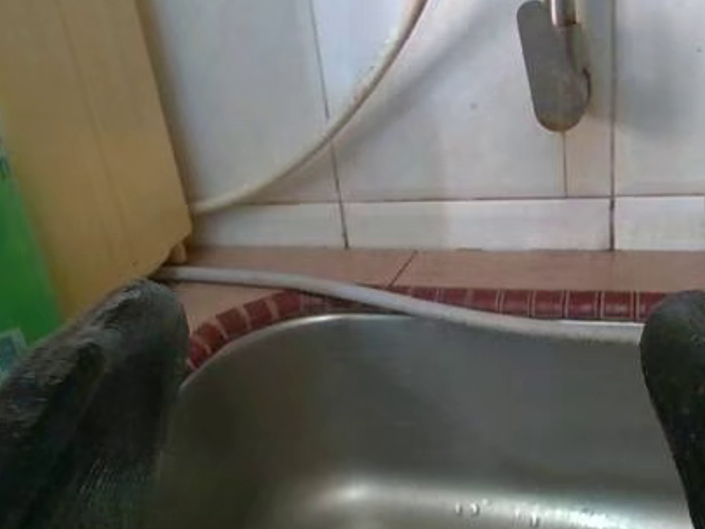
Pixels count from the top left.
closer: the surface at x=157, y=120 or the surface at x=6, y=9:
the surface at x=6, y=9
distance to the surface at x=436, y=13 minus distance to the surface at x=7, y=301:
4 inches
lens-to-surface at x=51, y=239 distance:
15 inches
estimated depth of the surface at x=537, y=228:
18 inches
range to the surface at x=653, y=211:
17 inches
